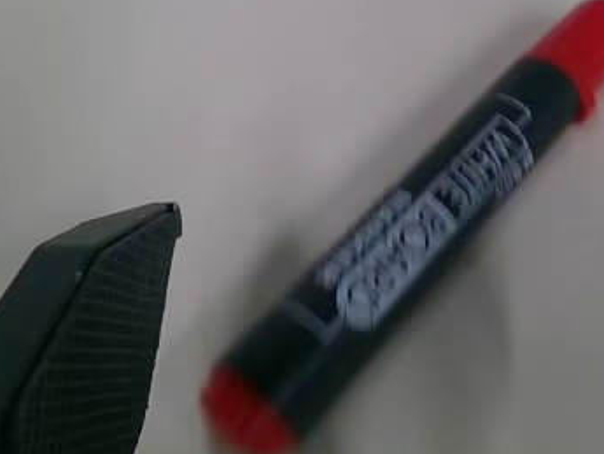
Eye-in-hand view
Work out how far the spot at 273,404 is from the camera's viewpoint. Answer: ~10.4 centimeters
Work out how far the spot at 480,267 is from the camera's viewpoint. Answer: ~12.6 centimeters
Work out how far the spot at 328,188 is from the camera's viewpoint. Answer: ~13.5 centimeters
Work out how far the spot at 361,404 is from the camera's viewpoint. Answer: ~11.6 centimeters
Work out how far the spot at 28,265 is from the camera's viewpoint. Answer: ~7.4 centimeters
